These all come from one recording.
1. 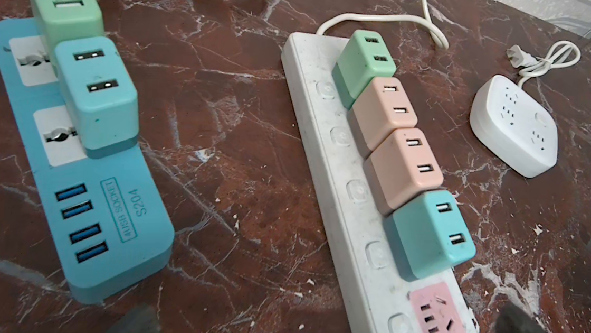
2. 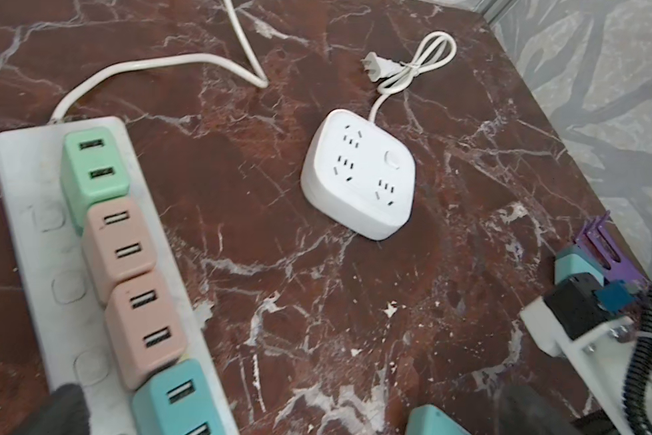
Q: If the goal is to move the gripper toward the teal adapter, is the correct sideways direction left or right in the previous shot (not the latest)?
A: left
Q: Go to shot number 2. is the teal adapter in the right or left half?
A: left
